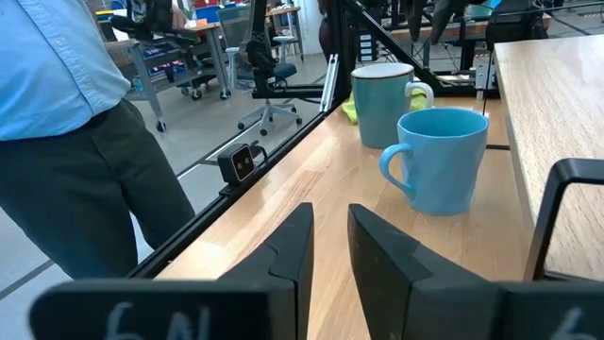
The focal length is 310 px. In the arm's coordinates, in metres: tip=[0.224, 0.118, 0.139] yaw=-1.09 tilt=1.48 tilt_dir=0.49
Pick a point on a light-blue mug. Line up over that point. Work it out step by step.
Light-blue mug: at (441, 145)
Spot straight below the gripper: below the image
Error right in the image ≈ 0.114 m
Error up in the image ≈ 0.180 m
Image right, in the arm's axes = (cos(yaw), sin(yaw)) = (cos(-1.09), sin(-1.09)) = (0.462, -0.887)
Image up, in the arm's axes = (-sin(yaw), cos(yaw)) = (0.887, 0.462)
Move = error right × image right + error up × image up = 0.114 × (0.462, -0.887) + 0.180 × (0.887, 0.462) = (0.212, -0.018) m
New position = tip + move = (0.224, 0.118) + (0.212, -0.018) = (0.436, 0.100) m
Length of the move = √(0.212² + (-0.018)²) = 0.213 m
Lined up already (within 0.02 m)? 0.213 ≥ 0.02, so no
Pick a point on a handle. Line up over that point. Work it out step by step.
Handle: at (401, 147)
Spot straight below the gripper: below the image
Error right in the image ≈ 0.084 m
Error up in the image ≈ 0.203 m
Image right, in the arm's axes = (cos(yaw), sin(yaw)) = (cos(-1.09), sin(-1.09)) = (0.462, -0.887)
Image up, in the arm's axes = (-sin(yaw), cos(yaw)) = (0.887, 0.462)
Move = error right × image right + error up × image up = 0.084 × (0.462, -0.887) + 0.203 × (0.887, 0.462) = (0.219, 0.019) m
New position = tip + move = (0.224, 0.118) + (0.219, 0.019) = (0.443, 0.137) m
Length of the move = √(0.219² + 0.019²) = 0.220 m
Lined up already (within 0.02 m)? 0.220 ≥ 0.02, so no
